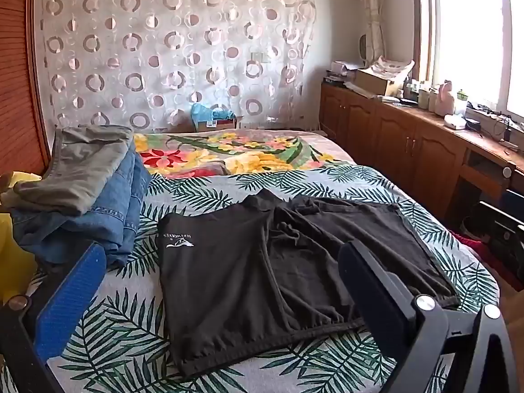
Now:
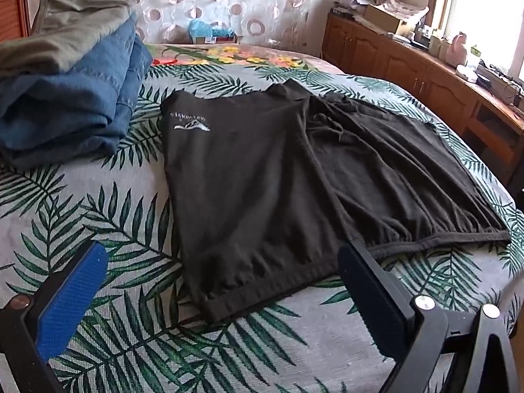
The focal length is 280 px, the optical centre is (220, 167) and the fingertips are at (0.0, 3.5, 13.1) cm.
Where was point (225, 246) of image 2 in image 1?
[195, 332]
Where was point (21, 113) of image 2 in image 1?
[55, 237]
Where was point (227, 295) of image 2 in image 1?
[195, 361]
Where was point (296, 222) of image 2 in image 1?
[248, 315]
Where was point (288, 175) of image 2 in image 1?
[248, 279]
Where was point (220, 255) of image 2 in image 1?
[191, 338]
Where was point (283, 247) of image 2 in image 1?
[237, 332]
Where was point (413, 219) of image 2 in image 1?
[347, 305]
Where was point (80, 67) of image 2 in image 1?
[95, 207]
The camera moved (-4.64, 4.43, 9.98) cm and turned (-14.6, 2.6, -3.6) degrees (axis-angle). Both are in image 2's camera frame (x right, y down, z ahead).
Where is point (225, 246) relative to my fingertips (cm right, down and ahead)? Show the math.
Same point in image 1: (195, 332)
Lens distortion: too large to triangulate
Depth by eye ≈ 17.4 cm
Right of the camera = (x − centre x) × depth ÷ focal length = (225 − 220) × 17.4 ÷ 280 = 0.3 cm
Down from the camera = (y − centre y) × depth ÷ focal length = (246 − 167) × 17.4 ÷ 280 = 4.9 cm
From the fingertips = (right, down, depth) − fingertips = (0.3, 4.9, 17.4) − (0.0, 3.5, 13.1) = (0.3, 1.4, 4.3) cm
Between the fingers? no
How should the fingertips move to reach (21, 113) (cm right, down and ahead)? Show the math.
Same point in image 1: (55, 237)
Lens distortion: too large to triangulate
Depth by eye ≈ 18.8 cm
Right of the camera ≈ -16.8 cm
Down from the camera ≈ -4.6 cm
From the fingertips = (right, down, depth) − fingertips = (-16.8, -4.6, 18.8) − (0.0, 3.5, 13.1) = (-16.8, -8.1, 5.7) cm
Between the fingers? no
